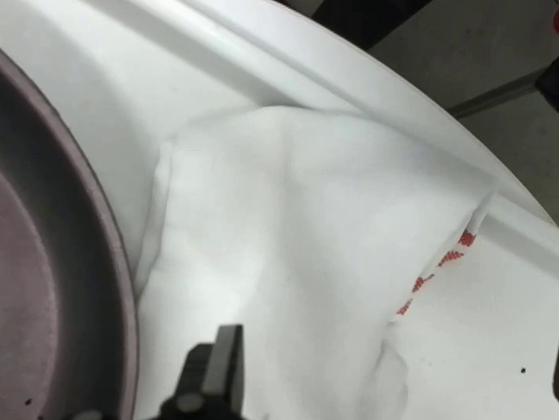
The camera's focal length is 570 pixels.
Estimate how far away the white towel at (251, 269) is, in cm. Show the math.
Real size: about 13.7 cm
Endpoints: (143, 242), (406, 308)
Size in pixels = sqrt((406 - 143)^2 + (308 - 242)^2) = 271 px
Distance from the camera = focal length * real size / size in pixels = 570 * 13.7 / 271 = 28.8 cm
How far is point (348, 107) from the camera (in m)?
0.292
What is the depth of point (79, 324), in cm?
27.6
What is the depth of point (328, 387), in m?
0.291
